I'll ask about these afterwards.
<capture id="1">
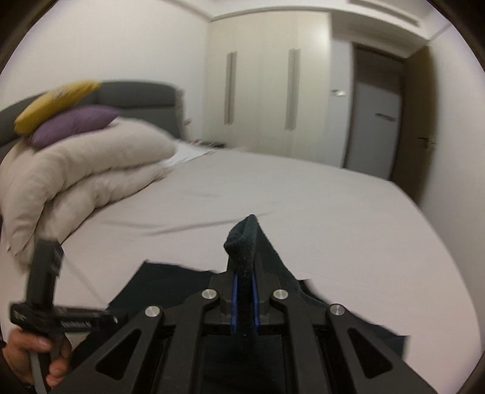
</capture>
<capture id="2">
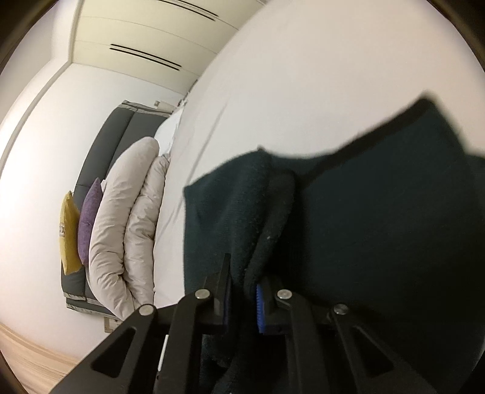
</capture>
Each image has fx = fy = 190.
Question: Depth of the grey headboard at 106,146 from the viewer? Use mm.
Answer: 1234 mm.

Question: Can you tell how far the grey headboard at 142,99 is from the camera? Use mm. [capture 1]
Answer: 1188 mm.

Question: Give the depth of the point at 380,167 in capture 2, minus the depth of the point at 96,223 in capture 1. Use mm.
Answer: -367 mm.

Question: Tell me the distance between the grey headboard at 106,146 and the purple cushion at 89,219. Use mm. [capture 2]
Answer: 982 mm.

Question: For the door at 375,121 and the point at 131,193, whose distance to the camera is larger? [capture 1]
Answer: The door at 375,121.

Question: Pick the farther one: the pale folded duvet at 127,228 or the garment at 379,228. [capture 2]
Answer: The pale folded duvet.

